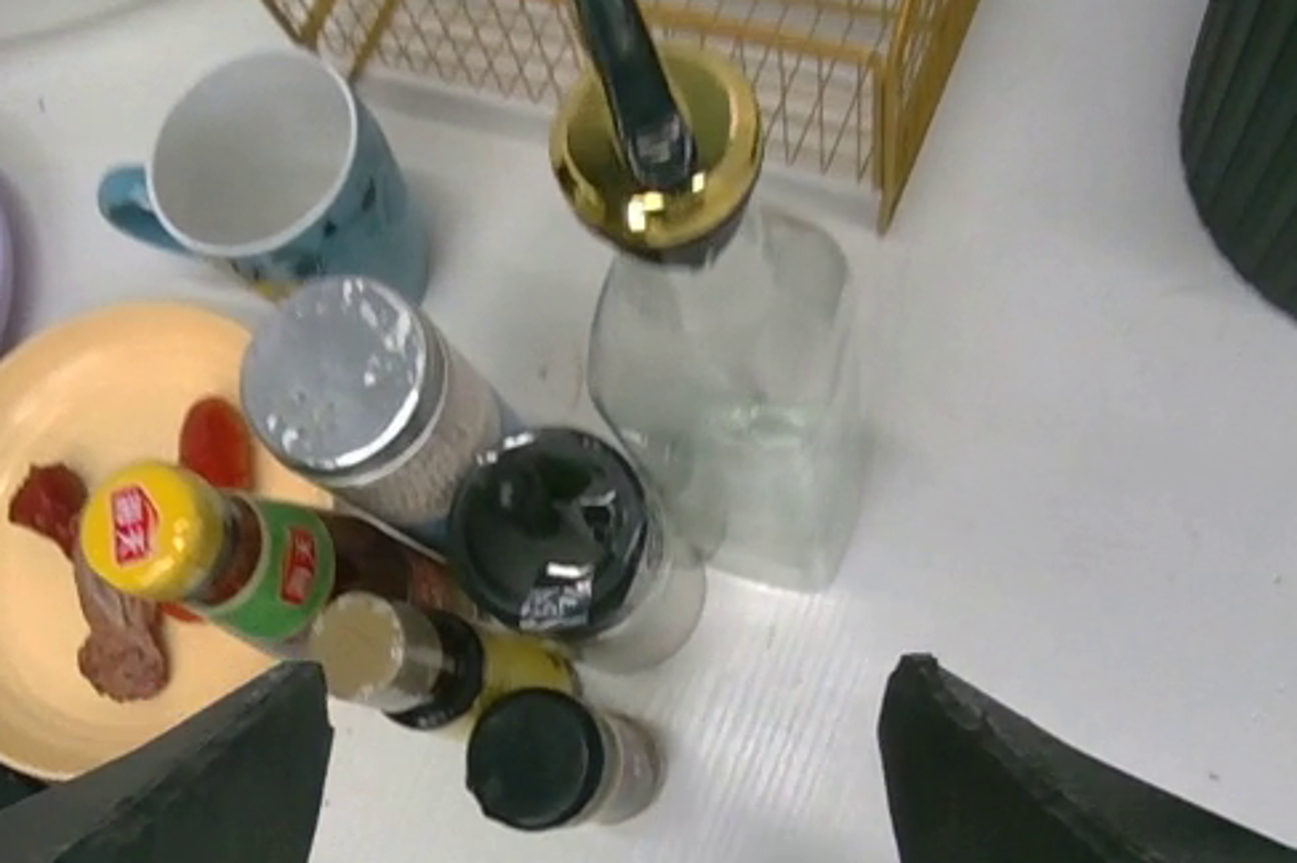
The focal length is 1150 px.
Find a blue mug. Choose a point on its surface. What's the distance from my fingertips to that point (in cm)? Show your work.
Where the fingertips would meet: at (604, 678), depth ≈ 14.9 cm
Blue mug: at (270, 190), depth ≈ 45.6 cm
Ahead = object depth - fingertip depth = 45.6 - 14.9 = 30.7 cm
Right of the fingertips ≈ -13.6 cm
Down from the fingertips ≈ -15.7 cm
Distance = sqrt(ahead^2 + right^2 + down^2) = sqrt(30.7^2 + (-13.6)^2 + (-15.7)^2) = 37.1 cm
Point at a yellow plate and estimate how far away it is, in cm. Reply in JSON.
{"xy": [83, 398], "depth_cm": 50.3}
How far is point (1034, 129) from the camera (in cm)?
44.6
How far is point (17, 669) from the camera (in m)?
0.481
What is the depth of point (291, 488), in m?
0.472
